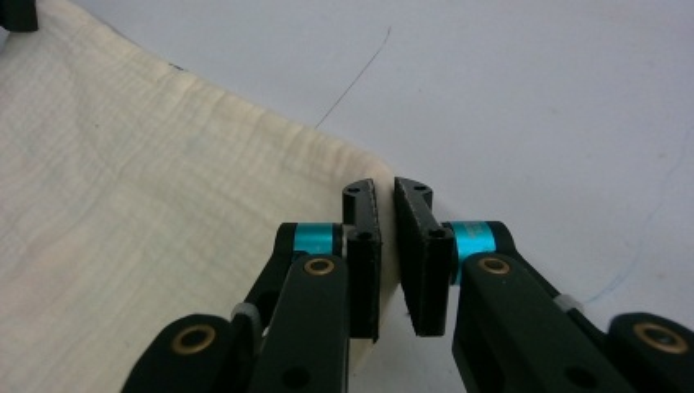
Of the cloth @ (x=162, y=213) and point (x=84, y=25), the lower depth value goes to the cloth @ (x=162, y=213).
